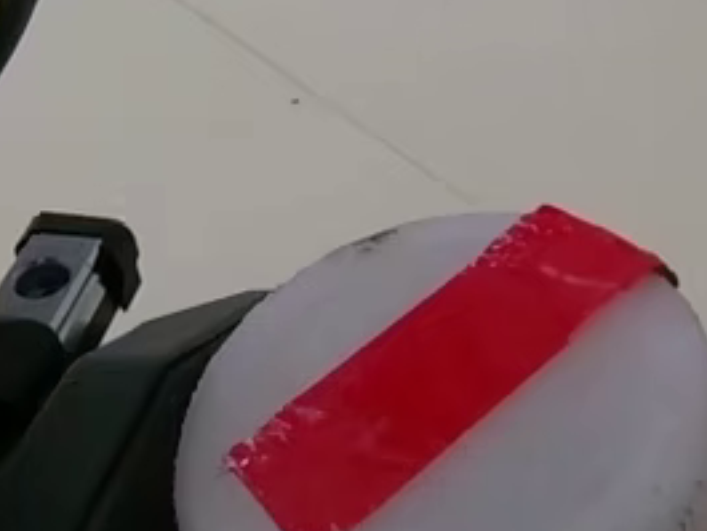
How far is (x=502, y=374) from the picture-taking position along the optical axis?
2.91 inches

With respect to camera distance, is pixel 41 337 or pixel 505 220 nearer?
pixel 505 220

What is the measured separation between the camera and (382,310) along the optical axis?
7.9 cm

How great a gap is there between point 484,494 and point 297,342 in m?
0.019

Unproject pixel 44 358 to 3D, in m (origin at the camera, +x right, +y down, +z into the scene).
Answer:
(-0.036, 0.011, 0.133)

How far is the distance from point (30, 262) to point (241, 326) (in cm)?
7.4

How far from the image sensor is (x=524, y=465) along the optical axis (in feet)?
0.229

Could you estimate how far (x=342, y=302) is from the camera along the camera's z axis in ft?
0.264

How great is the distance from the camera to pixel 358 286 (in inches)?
3.19

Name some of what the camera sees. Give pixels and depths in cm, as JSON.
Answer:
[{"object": "white cap", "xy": [454, 478], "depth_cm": 7.0}]

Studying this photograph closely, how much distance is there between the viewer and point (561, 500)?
6.8 cm

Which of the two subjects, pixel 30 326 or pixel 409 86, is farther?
pixel 409 86

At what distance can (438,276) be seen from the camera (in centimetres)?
8.0

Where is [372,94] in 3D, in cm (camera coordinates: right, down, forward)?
(0.8, -6.4, 39.8)

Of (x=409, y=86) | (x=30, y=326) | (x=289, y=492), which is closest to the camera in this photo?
(x=289, y=492)

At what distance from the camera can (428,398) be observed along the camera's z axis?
74 mm
